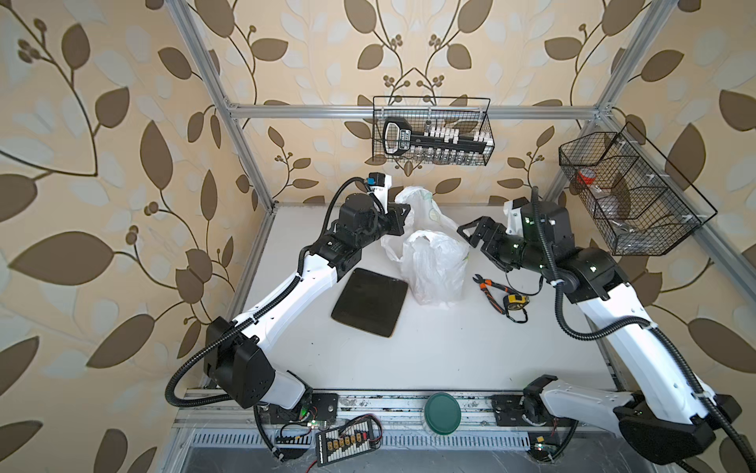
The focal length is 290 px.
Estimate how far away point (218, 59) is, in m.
0.844
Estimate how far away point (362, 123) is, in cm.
98.1
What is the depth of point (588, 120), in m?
0.950
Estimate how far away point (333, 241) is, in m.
0.570
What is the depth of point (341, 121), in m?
0.981
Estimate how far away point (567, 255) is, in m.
0.477
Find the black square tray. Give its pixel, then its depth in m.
(373, 302), 0.932 m
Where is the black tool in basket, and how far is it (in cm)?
(398, 138), 86.3 cm
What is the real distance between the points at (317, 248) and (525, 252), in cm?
38.4
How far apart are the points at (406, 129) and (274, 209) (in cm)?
71.9
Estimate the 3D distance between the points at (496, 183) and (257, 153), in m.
0.942
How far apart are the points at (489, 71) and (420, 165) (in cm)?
38.3
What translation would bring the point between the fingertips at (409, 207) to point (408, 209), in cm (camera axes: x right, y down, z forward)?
-0.5, 0.6, -1.1
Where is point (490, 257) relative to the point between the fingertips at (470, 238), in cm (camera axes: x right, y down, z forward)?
2.0, 3.9, -7.2
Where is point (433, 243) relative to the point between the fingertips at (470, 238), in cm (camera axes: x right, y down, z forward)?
-8.6, 1.2, 0.3
